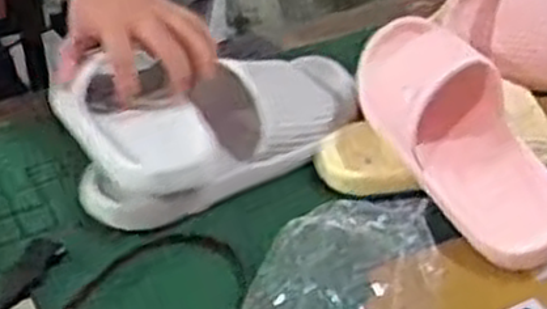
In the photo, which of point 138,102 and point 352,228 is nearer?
point 352,228

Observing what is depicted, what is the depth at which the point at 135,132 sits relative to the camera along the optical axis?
2.752 feet

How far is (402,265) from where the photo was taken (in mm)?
759

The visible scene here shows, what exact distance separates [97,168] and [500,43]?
1.293 ft

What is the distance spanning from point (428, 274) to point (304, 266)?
0.095 meters

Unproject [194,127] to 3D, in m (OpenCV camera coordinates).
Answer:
(-0.065, -0.022, 0.838)

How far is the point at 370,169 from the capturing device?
0.846m

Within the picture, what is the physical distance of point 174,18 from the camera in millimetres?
904

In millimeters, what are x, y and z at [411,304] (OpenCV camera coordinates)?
(101, 110, 736)

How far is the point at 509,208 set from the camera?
31.67 inches

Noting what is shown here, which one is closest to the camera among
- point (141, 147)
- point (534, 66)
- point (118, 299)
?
point (118, 299)

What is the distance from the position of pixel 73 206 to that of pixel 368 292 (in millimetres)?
267

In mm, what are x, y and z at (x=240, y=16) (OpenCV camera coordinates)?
(-38, -160, 1175)

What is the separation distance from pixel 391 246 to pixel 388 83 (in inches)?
6.04

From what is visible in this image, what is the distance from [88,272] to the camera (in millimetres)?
756

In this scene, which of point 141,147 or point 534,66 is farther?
point 534,66

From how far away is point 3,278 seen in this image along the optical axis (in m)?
0.756

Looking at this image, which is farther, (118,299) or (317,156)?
(317,156)

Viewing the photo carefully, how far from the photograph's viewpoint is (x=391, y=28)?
0.901m

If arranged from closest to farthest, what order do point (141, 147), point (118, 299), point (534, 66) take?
1. point (118, 299)
2. point (141, 147)
3. point (534, 66)

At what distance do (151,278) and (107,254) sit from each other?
4.2 cm

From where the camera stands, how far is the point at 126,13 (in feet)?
2.963

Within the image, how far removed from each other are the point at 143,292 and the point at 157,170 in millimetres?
110
